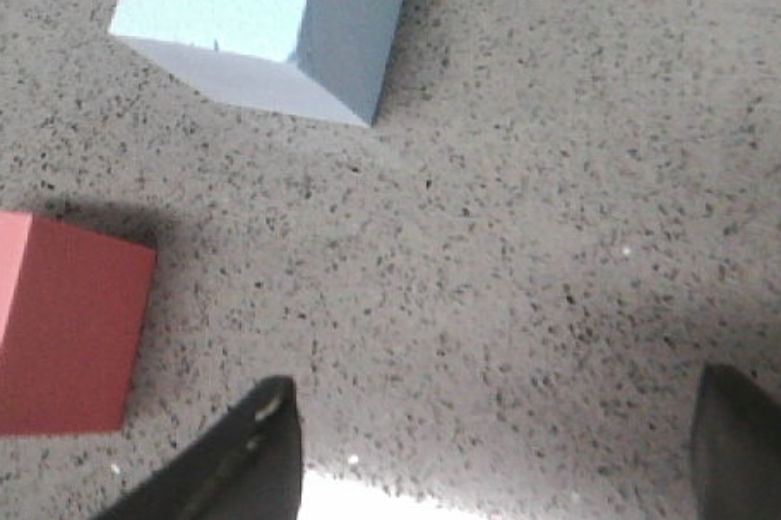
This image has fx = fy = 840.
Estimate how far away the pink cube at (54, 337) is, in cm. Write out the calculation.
Real span ≈ 6.2 cm
Edges: (54, 223), (54, 431)
Span in pixels = 431 - 223 = 208 px
Distance = focal length * real span / span in pixels = 840 * 6.2 / 208 = 25.0 cm
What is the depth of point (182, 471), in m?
0.088
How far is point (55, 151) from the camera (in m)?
0.309
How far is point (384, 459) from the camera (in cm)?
26.2
